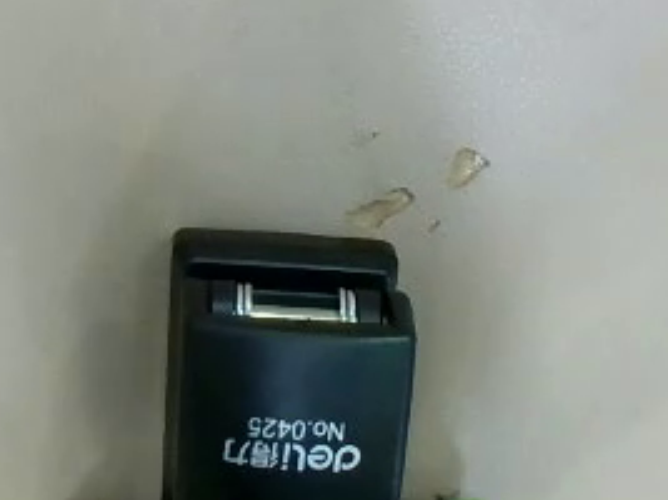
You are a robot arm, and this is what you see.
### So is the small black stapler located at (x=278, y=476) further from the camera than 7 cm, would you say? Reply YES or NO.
YES.

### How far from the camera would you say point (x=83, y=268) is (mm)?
133 mm.

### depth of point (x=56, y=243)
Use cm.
13 cm.

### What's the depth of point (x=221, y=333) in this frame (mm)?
107 mm.

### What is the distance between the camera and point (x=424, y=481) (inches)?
6 in.

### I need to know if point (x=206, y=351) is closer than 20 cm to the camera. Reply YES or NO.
YES.

